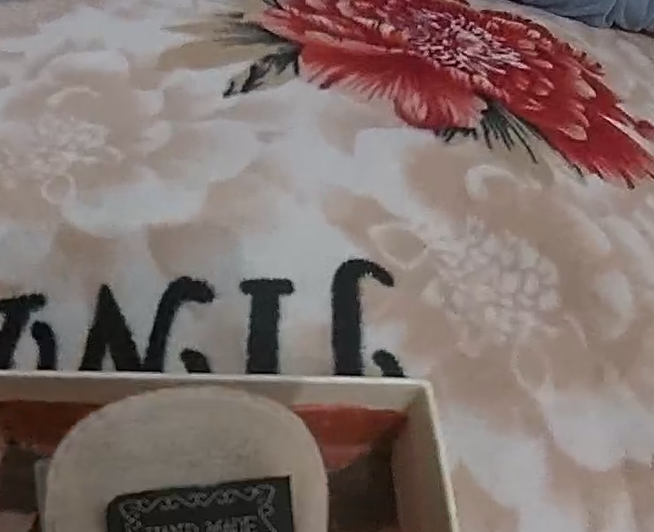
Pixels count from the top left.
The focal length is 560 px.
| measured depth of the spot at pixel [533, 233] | 22.5 centimetres |
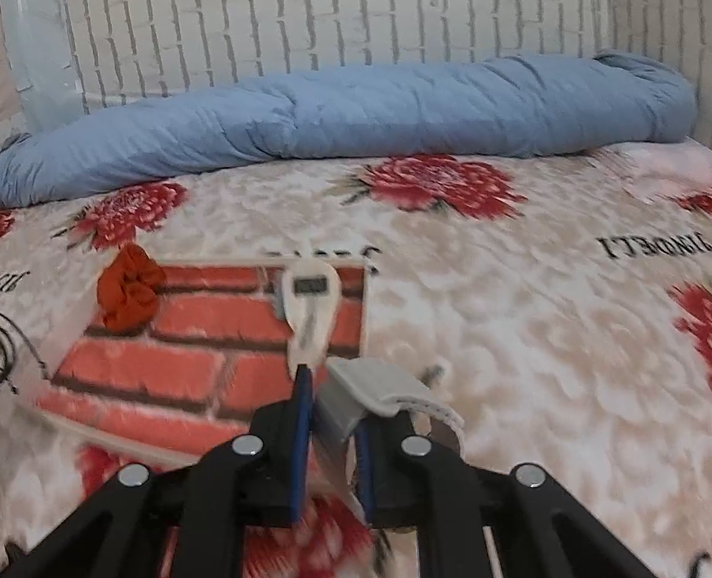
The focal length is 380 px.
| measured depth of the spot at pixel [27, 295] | 41.3 centimetres |
